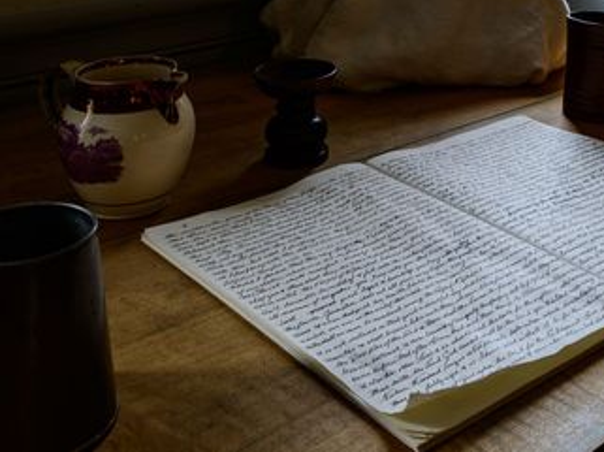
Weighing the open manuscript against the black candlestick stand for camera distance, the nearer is the open manuscript.
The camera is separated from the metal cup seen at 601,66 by 145 cm.
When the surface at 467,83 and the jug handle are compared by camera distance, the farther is the surface at 467,83.
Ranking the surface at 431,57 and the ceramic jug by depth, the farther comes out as the surface at 431,57.
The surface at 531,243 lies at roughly 119 cm from the camera.
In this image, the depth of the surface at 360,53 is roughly 156 cm.
